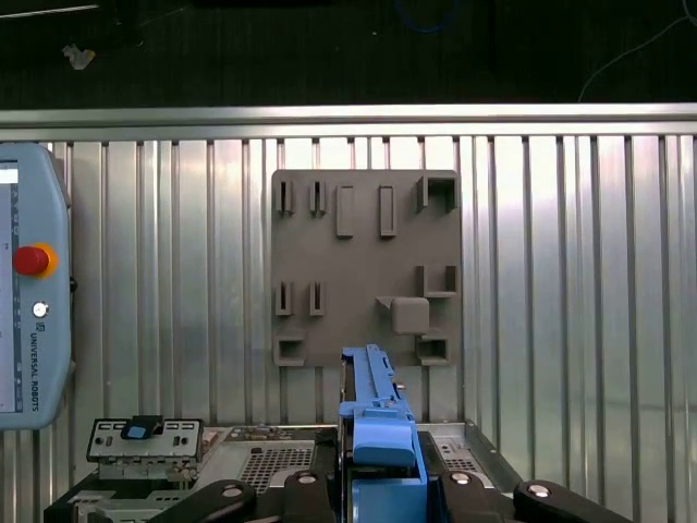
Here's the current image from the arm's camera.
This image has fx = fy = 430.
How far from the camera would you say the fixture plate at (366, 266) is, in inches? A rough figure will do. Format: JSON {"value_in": 19}
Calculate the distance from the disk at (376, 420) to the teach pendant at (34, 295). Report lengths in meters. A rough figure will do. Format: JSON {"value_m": 0.45}
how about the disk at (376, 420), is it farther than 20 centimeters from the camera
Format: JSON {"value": false}
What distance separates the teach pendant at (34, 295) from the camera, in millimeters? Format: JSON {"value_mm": 435}
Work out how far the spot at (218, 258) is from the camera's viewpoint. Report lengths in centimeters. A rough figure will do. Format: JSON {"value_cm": 48}
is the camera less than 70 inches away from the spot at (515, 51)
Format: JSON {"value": true}
